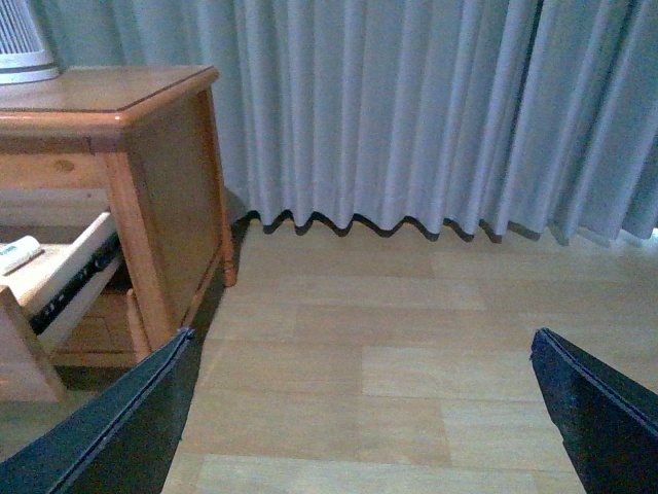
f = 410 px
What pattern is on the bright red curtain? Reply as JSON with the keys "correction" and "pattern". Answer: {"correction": "The curtain is pale blue-grey, not bright red.", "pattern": "plain, with vertical folds"}
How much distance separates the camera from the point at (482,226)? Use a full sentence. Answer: The range from the camera to the point at (482,226) is 127.5 cm.
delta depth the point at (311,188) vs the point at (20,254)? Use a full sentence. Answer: The point at (311,188) is farther from the camera than the point at (20,254) by 65.3 cm.
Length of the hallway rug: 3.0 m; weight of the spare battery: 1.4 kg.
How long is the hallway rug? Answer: 3.0 m
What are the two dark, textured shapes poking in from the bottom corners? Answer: Gripper fingers
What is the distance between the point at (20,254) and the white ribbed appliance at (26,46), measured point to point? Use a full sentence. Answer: distance from the point at (20,254) to the white ribbed appliance at (26,46) is roughly 36.4 cm
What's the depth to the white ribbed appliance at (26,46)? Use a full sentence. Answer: The z-distance from the camera to the white ribbed appliance at (26,46) is 63.2 cm.
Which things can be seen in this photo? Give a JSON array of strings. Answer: ["curtain", "wooden cabinet", "open drawer", "white cylindrical object in the drawer", "white ribbed object on the cabinet", "tiled floor", "two black gripper fingers"]
